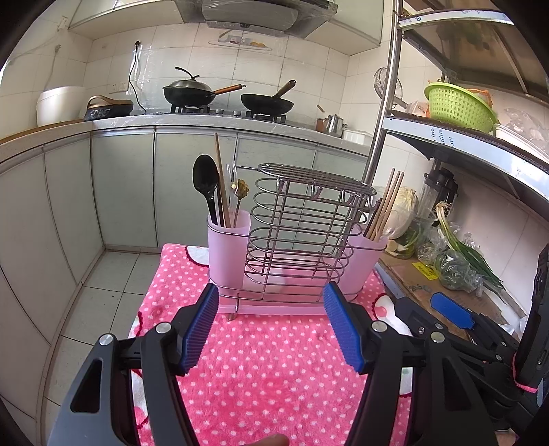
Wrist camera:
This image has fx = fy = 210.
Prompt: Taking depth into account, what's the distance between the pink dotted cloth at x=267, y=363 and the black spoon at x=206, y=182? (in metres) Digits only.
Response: 0.268

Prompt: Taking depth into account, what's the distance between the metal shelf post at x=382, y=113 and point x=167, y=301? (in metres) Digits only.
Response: 0.734

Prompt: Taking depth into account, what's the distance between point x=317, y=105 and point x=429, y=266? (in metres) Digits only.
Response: 1.299

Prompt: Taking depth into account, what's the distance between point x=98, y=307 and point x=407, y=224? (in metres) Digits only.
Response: 1.271

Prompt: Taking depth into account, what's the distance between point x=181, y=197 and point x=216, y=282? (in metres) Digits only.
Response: 0.797

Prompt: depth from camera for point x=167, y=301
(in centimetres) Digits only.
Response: 31.8

